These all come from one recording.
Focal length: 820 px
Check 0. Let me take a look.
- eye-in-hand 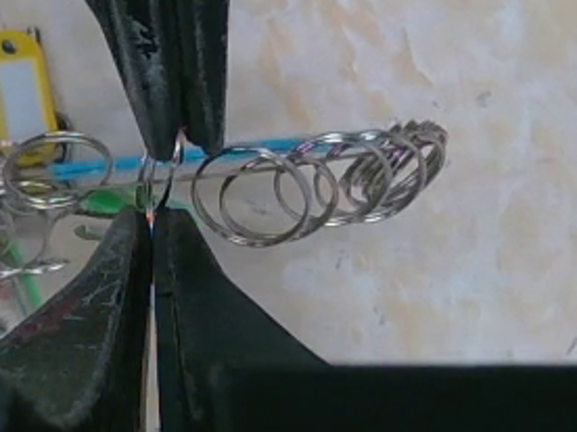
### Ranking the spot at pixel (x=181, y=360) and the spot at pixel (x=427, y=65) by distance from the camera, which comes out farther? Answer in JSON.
{"result": "spot at pixel (x=427, y=65)"}

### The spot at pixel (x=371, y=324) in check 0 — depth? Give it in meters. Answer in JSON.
{"result_m": 0.323}

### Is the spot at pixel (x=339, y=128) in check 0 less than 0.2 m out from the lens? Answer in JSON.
{"result": false}

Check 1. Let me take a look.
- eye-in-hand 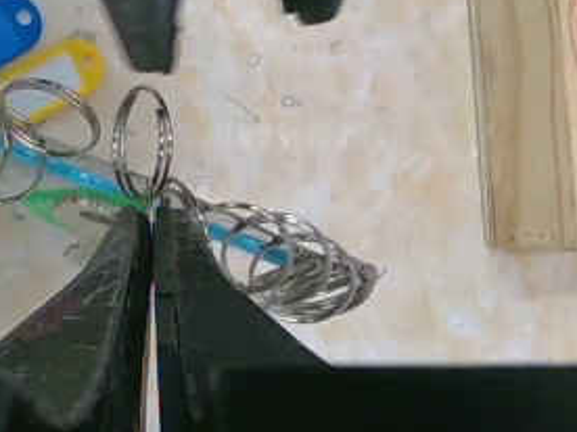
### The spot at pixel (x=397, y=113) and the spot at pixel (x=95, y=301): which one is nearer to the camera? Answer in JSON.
{"result": "spot at pixel (x=95, y=301)"}

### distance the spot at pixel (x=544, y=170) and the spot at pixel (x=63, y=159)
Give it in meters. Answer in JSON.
{"result_m": 0.229}

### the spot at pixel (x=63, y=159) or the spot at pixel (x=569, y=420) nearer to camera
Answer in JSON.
{"result": "spot at pixel (x=569, y=420)"}

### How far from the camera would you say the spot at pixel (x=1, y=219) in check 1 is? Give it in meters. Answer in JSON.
{"result_m": 0.281}

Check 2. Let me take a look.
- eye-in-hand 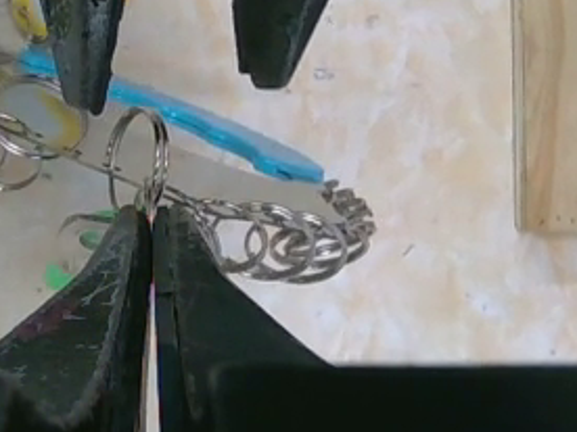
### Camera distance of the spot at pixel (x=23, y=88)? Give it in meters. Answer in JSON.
{"result_m": 0.280}

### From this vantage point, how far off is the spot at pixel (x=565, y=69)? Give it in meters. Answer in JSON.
{"result_m": 0.400}

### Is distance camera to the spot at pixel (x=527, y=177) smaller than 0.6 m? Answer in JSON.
{"result": true}

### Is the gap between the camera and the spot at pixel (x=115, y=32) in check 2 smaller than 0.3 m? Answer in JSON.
{"result": true}

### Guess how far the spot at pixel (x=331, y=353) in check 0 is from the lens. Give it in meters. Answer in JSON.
{"result_m": 0.315}

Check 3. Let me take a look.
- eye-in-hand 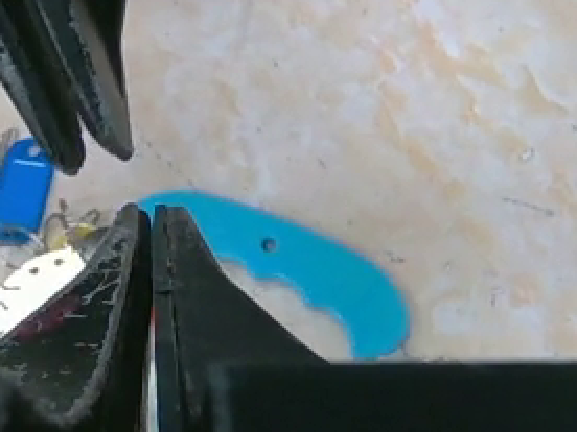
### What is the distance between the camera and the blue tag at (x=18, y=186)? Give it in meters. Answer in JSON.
{"result_m": 0.338}

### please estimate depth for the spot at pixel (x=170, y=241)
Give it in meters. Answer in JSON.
{"result_m": 0.122}

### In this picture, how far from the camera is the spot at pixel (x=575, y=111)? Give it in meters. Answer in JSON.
{"result_m": 0.346}

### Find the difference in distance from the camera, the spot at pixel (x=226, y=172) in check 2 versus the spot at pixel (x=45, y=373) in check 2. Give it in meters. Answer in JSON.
{"result_m": 0.243}

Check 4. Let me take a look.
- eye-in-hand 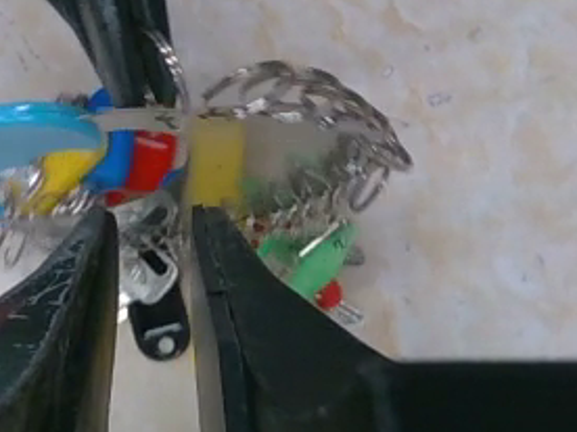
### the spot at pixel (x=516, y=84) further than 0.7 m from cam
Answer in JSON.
{"result": false}

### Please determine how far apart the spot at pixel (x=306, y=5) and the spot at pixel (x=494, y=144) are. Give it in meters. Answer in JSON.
{"result_m": 0.103}

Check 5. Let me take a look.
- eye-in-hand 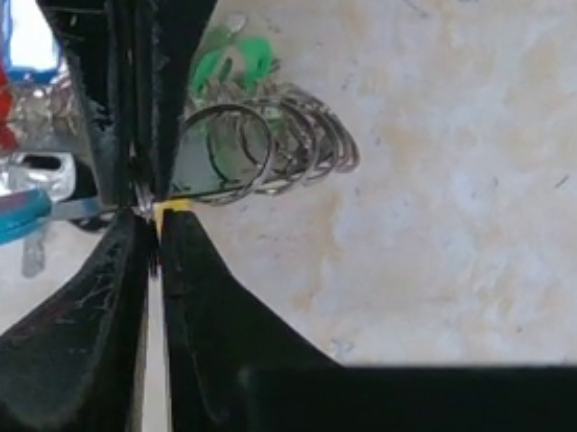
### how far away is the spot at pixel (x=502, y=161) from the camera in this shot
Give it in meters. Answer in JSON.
{"result_m": 0.355}

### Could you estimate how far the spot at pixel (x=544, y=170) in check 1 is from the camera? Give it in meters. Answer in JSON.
{"result_m": 0.401}

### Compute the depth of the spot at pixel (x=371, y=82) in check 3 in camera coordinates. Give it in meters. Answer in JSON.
{"result_m": 0.354}

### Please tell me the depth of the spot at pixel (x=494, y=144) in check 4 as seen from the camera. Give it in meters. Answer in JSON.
{"result_m": 0.368}

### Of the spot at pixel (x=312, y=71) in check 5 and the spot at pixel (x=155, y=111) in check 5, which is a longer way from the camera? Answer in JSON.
{"result": "spot at pixel (x=312, y=71) in check 5"}

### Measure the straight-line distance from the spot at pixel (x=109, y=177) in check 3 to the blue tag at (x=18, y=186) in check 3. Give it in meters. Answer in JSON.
{"result_m": 0.039}

